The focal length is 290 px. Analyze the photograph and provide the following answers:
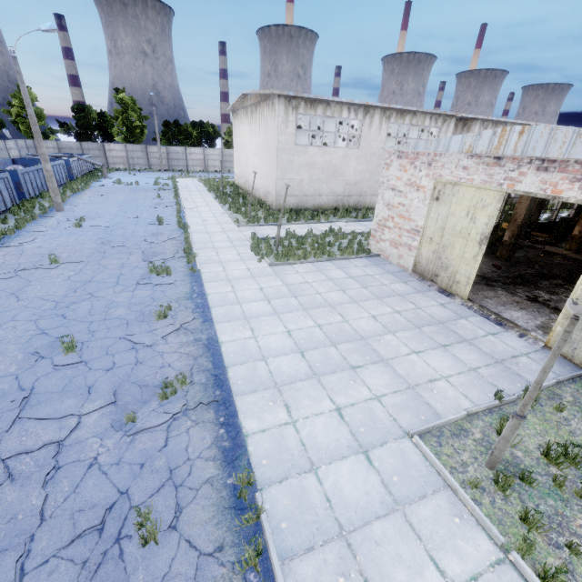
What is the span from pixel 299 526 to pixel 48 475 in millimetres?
4075

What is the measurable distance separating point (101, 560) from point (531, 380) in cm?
925

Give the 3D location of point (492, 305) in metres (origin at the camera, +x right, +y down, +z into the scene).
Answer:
(7.36, 0.52, 10.63)

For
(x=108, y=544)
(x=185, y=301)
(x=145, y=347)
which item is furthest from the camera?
(x=185, y=301)

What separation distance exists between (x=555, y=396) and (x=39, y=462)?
10569 mm

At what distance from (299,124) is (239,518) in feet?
132

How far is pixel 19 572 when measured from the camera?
364 cm

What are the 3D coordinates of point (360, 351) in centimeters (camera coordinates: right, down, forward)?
(190, 165, 796)

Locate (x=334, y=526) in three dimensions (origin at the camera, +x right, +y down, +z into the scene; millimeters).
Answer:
(632, 3440, 4258)

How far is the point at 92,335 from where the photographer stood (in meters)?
7.99

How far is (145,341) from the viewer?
7812 mm

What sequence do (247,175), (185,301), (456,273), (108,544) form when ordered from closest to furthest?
1. (108,544)
2. (185,301)
3. (456,273)
4. (247,175)

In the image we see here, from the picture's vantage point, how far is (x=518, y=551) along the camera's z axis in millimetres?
4078

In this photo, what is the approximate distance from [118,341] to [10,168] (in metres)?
30.5

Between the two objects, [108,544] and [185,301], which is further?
[185,301]

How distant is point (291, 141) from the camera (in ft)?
70.2

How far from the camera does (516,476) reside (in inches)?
199

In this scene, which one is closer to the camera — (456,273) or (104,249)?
(456,273)

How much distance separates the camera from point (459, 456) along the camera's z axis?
17.5 feet

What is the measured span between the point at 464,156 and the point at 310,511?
1151cm

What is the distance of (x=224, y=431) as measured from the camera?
5547 mm

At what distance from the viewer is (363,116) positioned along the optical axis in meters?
22.5

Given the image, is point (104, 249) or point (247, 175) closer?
point (104, 249)
